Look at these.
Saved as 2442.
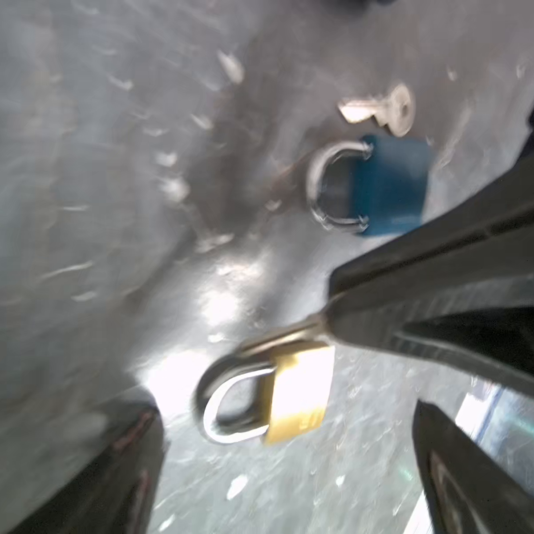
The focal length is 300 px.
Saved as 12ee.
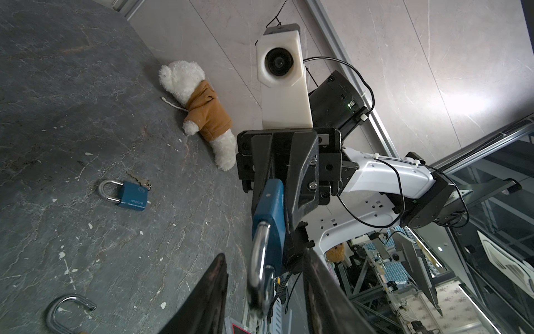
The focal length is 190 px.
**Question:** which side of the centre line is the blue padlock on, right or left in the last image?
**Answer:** left

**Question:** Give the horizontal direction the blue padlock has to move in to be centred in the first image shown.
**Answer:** left

